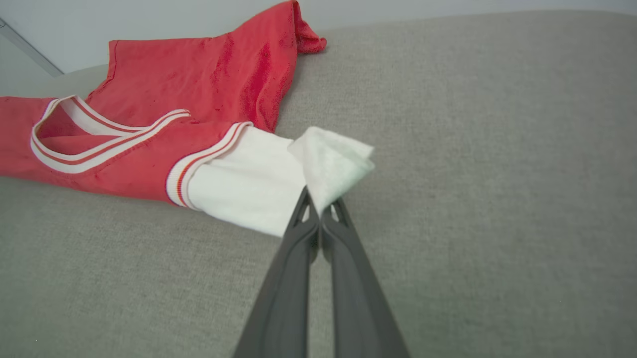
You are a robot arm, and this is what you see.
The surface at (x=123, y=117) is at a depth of 10.6in.
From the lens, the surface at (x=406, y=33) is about 10.8in away.
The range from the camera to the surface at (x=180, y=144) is 7.0in.
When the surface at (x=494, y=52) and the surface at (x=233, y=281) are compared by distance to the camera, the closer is the surface at (x=233, y=281).
